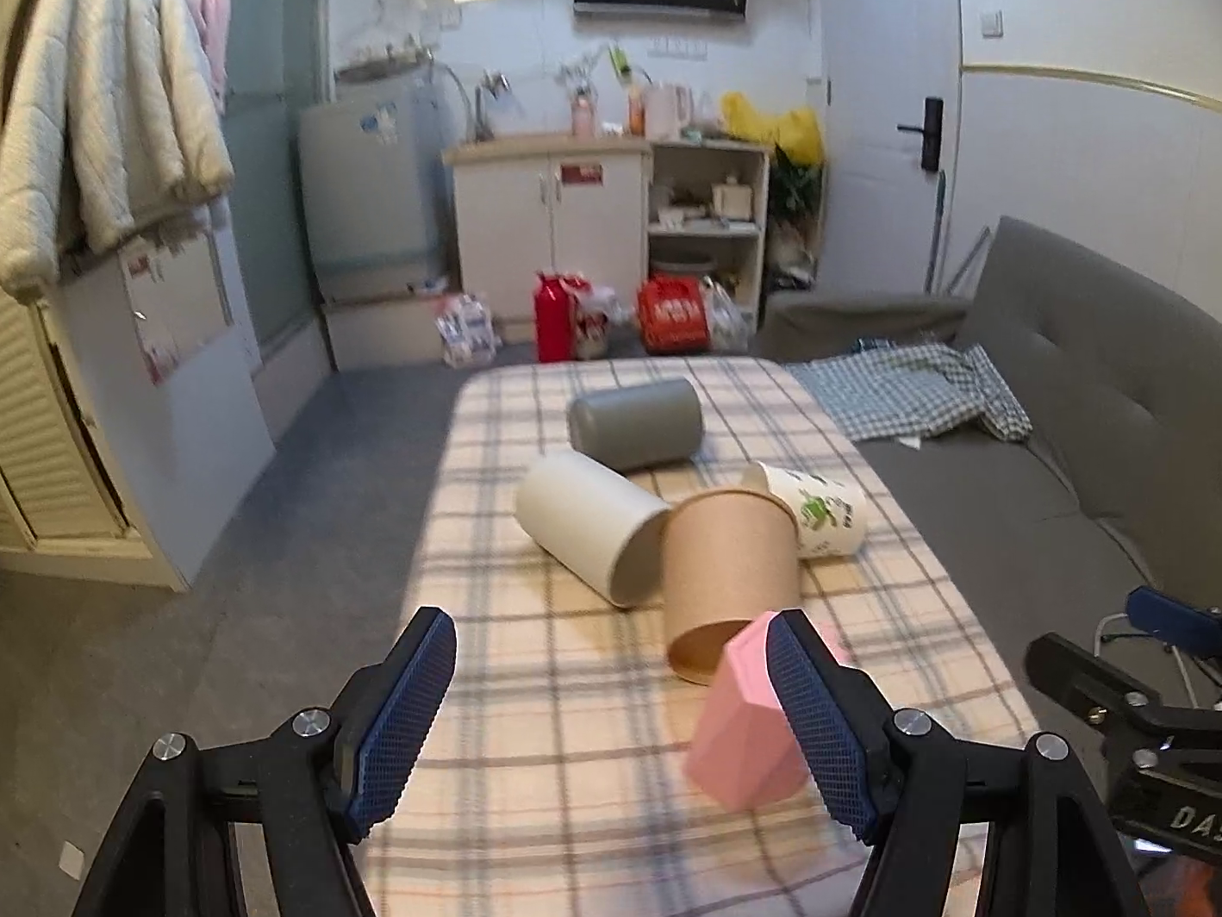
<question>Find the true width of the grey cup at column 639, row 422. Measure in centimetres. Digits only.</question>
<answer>7.1</answer>
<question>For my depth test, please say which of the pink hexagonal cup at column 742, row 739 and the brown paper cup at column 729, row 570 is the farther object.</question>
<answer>brown paper cup</answer>
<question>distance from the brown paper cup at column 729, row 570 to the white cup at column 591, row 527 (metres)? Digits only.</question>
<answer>0.090</answer>
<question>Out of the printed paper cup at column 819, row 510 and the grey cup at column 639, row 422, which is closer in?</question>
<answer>printed paper cup</answer>
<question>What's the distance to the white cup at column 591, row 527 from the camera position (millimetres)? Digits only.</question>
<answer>315</answer>
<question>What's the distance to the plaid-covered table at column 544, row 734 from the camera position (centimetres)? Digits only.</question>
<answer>26.3</answer>
